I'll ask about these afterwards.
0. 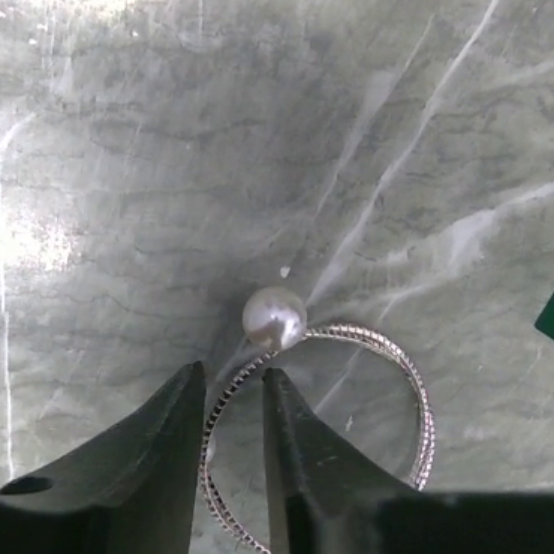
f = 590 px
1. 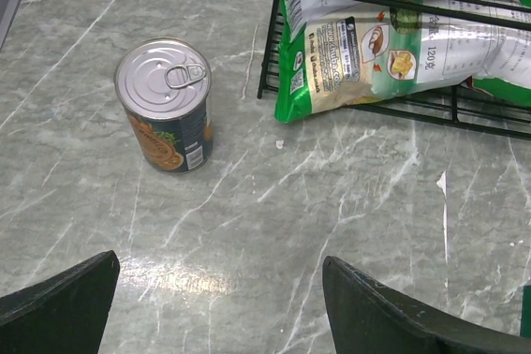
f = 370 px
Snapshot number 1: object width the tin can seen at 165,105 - 6.6 centimetres
